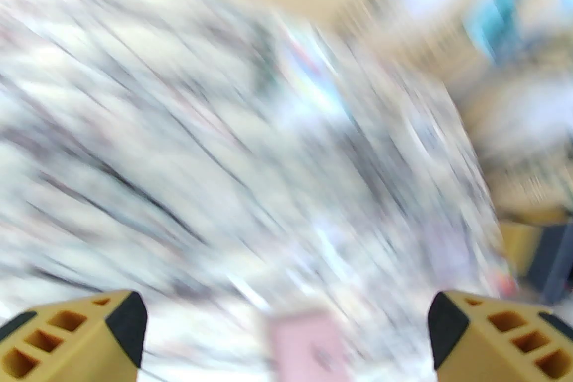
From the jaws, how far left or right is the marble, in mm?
98 mm to the left.
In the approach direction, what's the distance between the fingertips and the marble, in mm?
217 mm.
